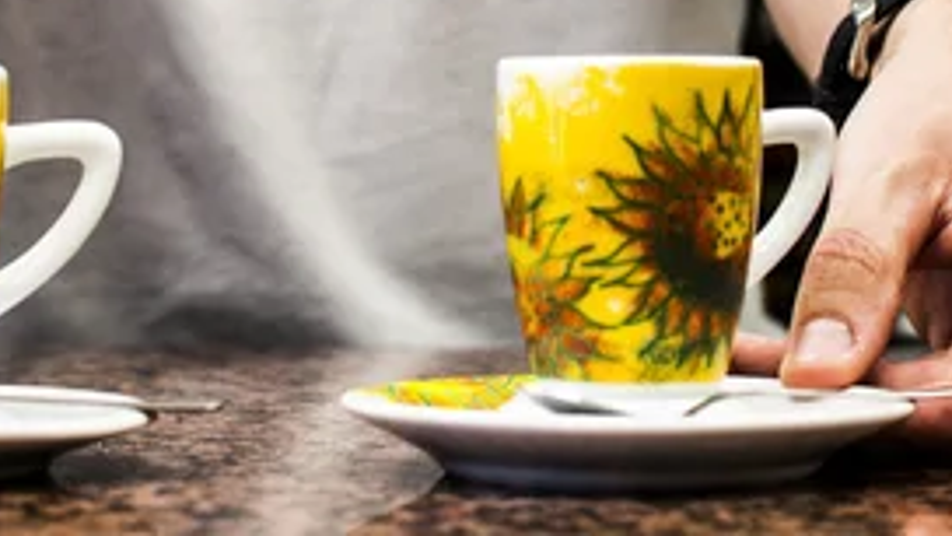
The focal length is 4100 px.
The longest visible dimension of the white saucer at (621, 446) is five inches.
